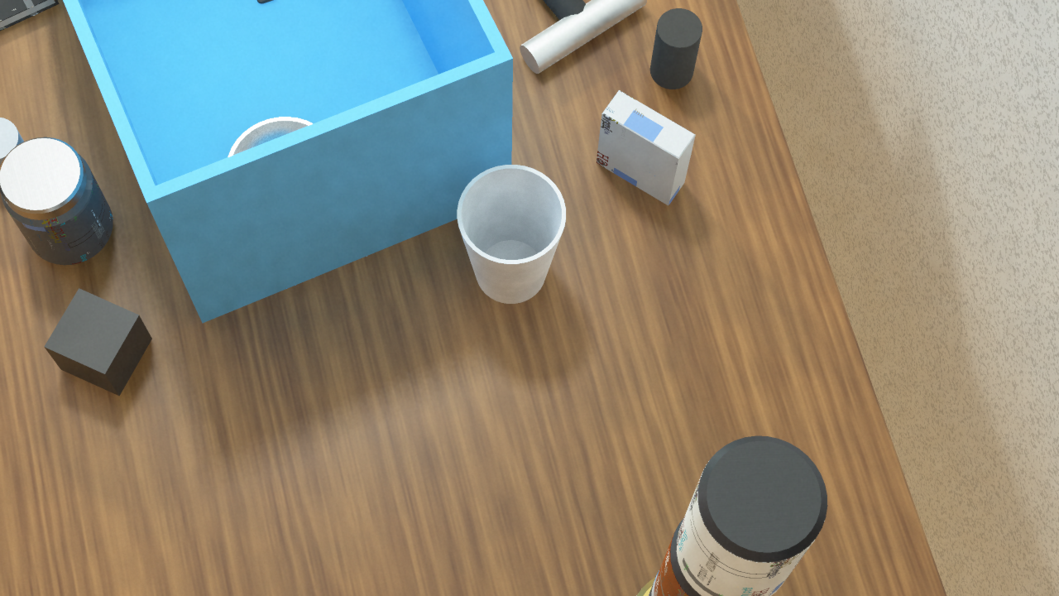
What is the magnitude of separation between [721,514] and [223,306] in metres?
0.56

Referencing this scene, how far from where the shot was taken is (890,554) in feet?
4.09

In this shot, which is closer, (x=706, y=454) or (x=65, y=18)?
(x=706, y=454)

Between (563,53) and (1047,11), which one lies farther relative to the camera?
(563,53)

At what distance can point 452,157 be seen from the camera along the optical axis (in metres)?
1.24

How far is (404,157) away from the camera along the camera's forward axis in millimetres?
1204

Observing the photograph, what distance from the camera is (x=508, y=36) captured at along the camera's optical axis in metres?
1.40

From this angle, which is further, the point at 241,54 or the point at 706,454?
the point at 241,54

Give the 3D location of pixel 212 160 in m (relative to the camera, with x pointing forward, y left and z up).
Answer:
(1.352, 0.252, 0.109)

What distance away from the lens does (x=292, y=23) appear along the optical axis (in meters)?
1.40

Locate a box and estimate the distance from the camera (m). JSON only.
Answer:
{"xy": [644, 147], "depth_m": 1.286}

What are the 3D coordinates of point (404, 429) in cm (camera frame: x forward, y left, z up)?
(127.6, 9.4, -9.8)

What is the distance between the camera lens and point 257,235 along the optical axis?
1.21 metres

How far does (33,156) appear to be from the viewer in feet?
4.09

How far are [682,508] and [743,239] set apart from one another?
0.22 m

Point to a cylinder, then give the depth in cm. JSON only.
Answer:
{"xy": [675, 48], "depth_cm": 132.3}

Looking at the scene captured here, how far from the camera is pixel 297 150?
44.30 inches

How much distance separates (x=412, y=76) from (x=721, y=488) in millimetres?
620

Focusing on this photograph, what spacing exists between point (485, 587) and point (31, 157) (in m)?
0.46
